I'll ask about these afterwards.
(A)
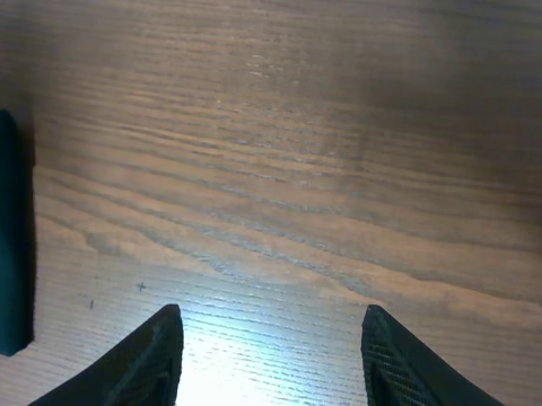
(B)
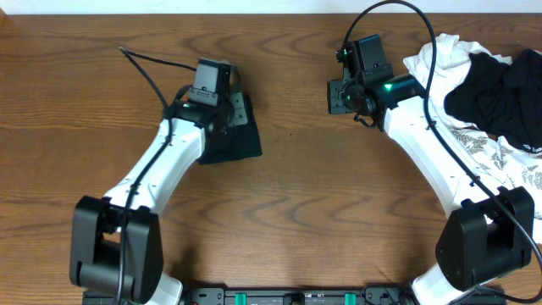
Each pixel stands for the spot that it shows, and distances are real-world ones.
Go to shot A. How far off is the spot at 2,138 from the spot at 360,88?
approximately 0.251 m
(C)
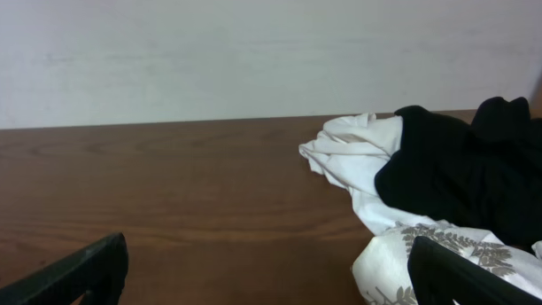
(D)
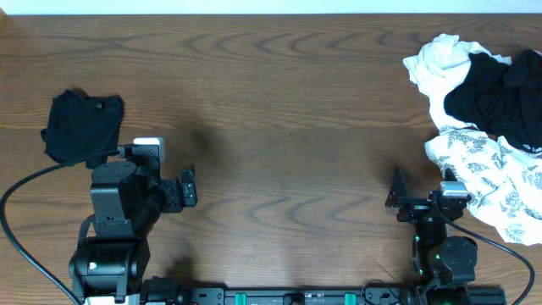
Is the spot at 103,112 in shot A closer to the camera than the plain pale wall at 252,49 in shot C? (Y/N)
Y
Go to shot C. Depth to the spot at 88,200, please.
approximately 0.395 m
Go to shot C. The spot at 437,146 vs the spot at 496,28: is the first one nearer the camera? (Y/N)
Y
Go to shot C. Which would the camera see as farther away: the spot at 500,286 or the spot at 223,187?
the spot at 223,187
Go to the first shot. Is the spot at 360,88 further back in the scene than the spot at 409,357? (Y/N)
Y
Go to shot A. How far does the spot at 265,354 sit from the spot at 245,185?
approximately 0.112 m
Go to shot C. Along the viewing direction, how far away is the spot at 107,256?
approximately 0.084 m
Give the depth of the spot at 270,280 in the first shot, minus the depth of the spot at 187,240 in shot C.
-0.086 m
